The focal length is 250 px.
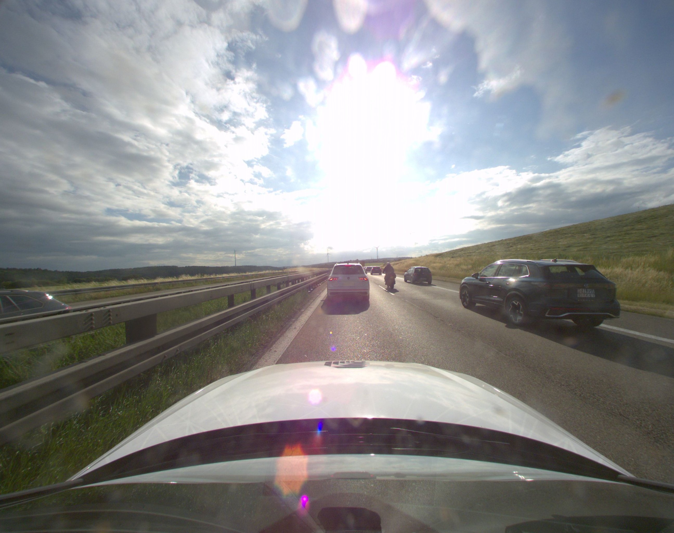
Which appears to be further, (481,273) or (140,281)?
(140,281)

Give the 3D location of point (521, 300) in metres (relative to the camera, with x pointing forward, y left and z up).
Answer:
(6.07, -4.32, -0.84)

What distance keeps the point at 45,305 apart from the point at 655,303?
18904 millimetres

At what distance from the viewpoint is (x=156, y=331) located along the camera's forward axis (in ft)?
12.3

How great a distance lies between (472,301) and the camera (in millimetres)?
8463

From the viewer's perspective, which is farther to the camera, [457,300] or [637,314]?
[457,300]

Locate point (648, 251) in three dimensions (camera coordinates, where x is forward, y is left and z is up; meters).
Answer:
(22.25, -27.08, 1.16)

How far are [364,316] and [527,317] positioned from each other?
3982 millimetres

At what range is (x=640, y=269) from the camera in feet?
56.0

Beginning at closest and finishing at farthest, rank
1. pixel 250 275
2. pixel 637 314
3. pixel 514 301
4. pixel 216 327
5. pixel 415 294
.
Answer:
pixel 216 327, pixel 514 301, pixel 637 314, pixel 415 294, pixel 250 275

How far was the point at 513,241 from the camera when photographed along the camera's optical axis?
244ft

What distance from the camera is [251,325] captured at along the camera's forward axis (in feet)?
17.5

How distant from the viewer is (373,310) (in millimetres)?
8522

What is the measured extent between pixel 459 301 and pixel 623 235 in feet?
142

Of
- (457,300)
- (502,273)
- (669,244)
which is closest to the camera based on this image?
(502,273)

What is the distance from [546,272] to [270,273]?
50586 mm

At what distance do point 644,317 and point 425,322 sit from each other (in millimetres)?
6429

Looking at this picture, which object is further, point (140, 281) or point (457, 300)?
point (140, 281)

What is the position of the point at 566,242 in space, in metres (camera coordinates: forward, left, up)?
(43.45, -38.69, 3.79)

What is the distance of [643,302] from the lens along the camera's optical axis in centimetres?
988

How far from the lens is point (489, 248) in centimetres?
6830

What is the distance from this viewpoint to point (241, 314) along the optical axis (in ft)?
17.3

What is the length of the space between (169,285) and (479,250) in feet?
244
